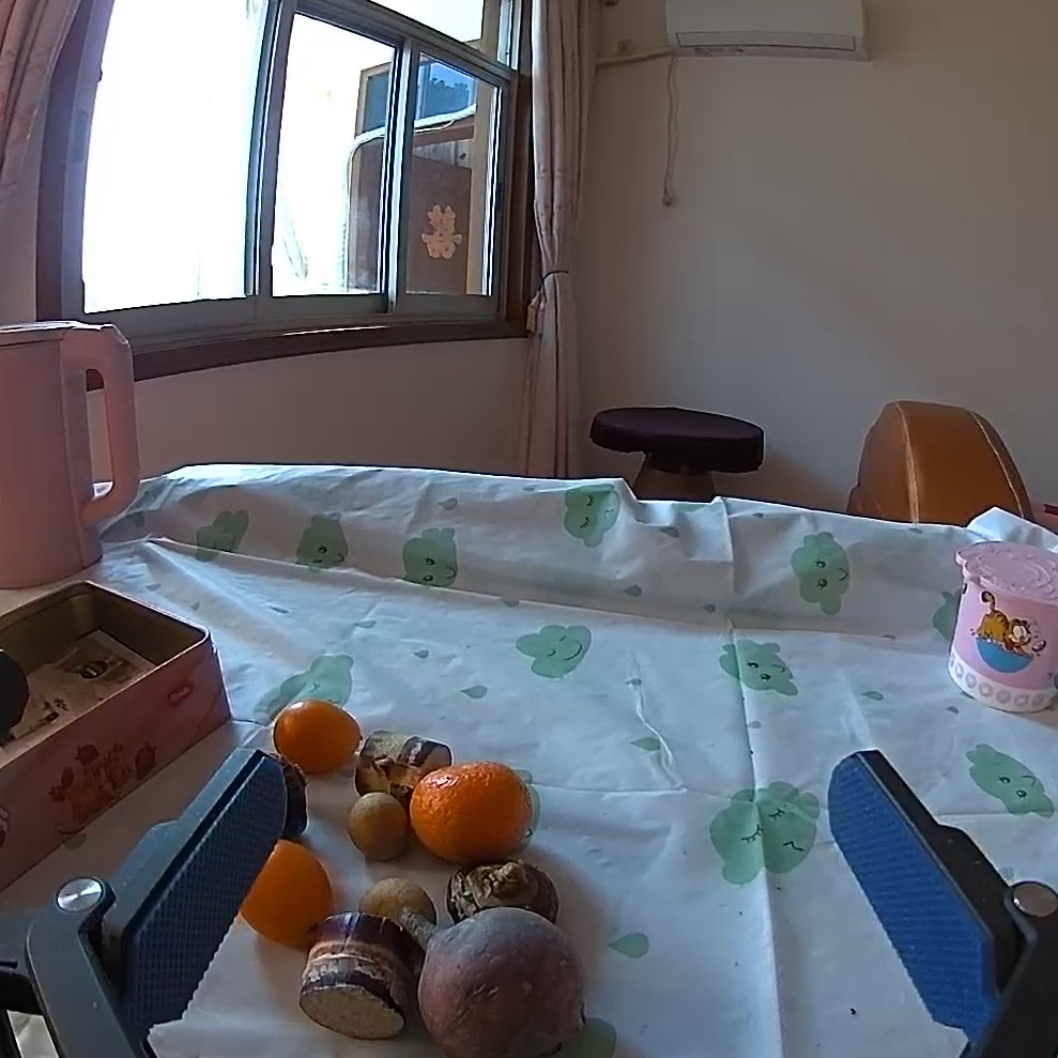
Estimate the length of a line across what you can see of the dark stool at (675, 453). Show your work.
Real size ≈ 51.4 cm
Edge pixels: (607, 449), (761, 459)
Size in pixels = sqrt((761 - 607)^2 + (459 - 449)^2) = 154 px
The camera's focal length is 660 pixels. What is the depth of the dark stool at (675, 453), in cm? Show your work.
Depth = focal length * real size / size in pixels = 660 * 51.4 / 154 = 220.3 cm
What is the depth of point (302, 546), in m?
0.50
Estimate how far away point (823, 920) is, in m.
0.21
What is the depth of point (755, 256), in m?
2.23
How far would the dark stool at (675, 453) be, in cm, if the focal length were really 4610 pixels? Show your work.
Depth = focal length * real size / size in pixels = 4610 * 51.4 / 154 = 1538.7 cm
